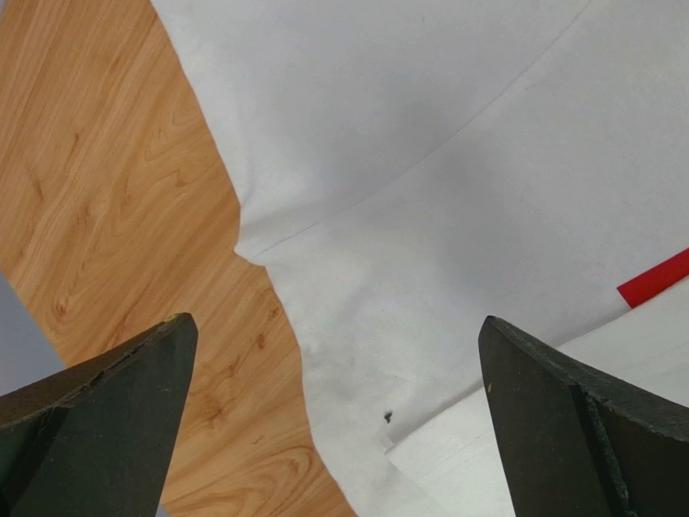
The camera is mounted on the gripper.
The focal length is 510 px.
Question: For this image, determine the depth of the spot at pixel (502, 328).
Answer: 13.4 centimetres

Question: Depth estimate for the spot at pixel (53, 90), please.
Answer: 31.4 centimetres

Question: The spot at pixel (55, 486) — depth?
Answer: 7.5 centimetres

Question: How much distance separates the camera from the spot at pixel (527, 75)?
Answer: 19.2 centimetres

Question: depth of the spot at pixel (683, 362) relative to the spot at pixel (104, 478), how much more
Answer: 9.8 centimetres

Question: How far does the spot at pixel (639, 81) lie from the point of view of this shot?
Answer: 17.6 centimetres

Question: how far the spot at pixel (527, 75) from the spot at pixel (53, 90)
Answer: 28.0 centimetres

